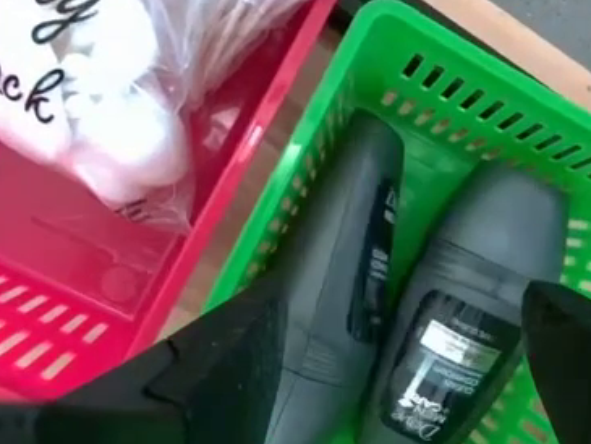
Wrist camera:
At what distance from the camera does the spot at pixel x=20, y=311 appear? 0.169 m
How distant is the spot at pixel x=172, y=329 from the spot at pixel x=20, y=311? 0.048 m
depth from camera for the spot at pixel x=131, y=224 0.190 m
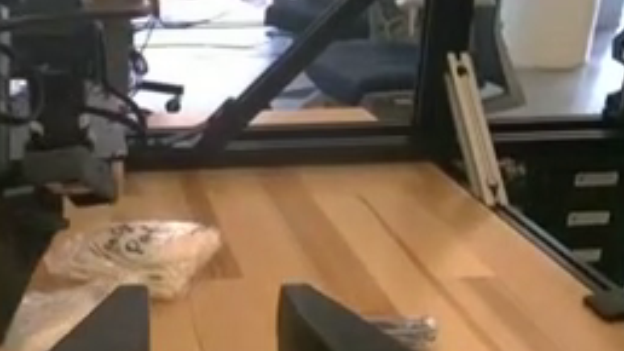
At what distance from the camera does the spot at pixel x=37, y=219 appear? 0.407 m
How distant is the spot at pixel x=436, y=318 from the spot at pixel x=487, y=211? 0.197 m
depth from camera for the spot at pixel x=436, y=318 0.522 m
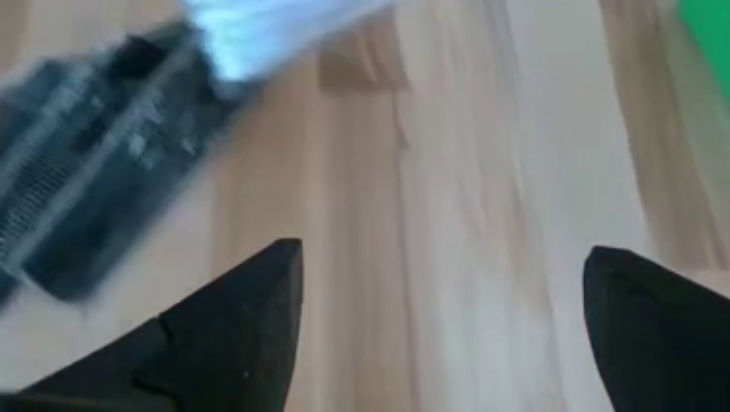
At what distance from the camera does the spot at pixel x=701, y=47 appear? 0.277 m
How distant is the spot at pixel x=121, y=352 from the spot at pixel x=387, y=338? 0.181 m
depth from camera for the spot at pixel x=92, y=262 0.248 m
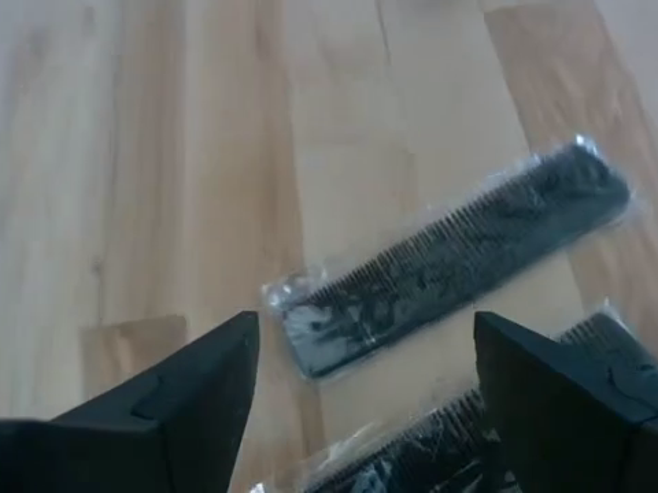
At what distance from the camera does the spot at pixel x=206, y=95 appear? 0.193 m
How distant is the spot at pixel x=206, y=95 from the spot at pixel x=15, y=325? 0.117 m
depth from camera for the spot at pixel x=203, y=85 0.195 m
